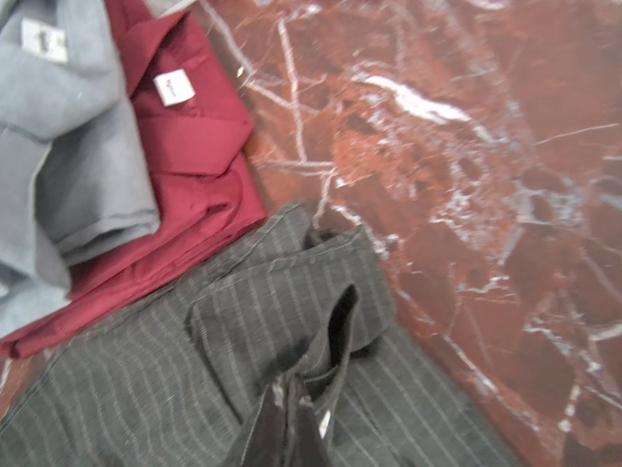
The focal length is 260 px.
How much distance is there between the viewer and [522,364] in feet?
0.620

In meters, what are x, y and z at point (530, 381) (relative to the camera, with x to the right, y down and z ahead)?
(0.142, 0.090, 0.187)

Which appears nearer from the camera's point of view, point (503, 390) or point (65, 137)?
point (65, 137)

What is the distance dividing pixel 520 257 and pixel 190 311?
0.778 ft

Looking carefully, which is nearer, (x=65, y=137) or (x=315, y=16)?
(x=65, y=137)

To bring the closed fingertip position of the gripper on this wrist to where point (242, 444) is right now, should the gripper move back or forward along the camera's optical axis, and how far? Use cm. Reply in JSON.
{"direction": "back", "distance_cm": 2.3}

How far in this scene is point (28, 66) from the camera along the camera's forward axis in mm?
131

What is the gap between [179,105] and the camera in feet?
0.681

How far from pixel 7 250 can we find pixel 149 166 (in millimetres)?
104

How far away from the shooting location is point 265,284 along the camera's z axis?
6.55 inches

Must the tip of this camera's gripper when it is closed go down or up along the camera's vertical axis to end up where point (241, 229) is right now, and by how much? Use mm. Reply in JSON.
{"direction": "up", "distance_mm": 54}

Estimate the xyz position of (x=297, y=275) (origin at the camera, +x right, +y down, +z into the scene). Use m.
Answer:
(-0.009, 0.025, 0.167)

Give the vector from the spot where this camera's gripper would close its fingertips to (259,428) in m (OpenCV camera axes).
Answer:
(-0.002, -0.004, -0.027)

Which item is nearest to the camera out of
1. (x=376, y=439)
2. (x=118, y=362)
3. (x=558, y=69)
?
(x=376, y=439)

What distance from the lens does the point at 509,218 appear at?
210 millimetres

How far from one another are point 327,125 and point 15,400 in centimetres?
32.4

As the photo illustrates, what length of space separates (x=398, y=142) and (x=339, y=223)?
0.081m

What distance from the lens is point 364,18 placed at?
0.250 m

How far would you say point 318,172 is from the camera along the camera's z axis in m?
0.218

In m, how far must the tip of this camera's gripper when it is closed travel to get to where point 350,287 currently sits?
0.081

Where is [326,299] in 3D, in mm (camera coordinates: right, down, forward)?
(9, 39, 165)

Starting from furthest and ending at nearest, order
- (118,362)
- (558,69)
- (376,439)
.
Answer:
1. (558,69)
2. (118,362)
3. (376,439)

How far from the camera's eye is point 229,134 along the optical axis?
0.667 feet

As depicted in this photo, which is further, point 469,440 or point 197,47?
point 197,47

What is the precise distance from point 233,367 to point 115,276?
4.26 inches

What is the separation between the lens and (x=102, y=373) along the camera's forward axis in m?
0.175
